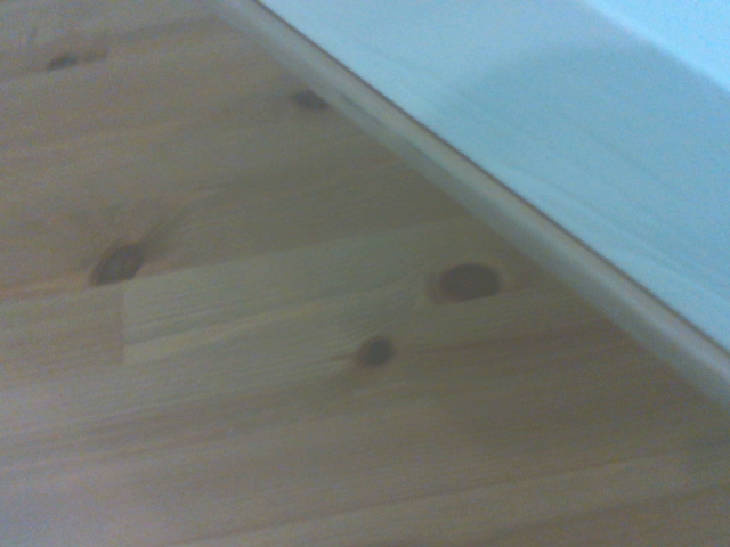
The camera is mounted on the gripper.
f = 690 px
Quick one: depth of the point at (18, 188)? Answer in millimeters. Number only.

404

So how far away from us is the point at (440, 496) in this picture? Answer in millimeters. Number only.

331

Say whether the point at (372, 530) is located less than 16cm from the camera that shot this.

Nope

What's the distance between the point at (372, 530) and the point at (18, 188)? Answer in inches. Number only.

10.9

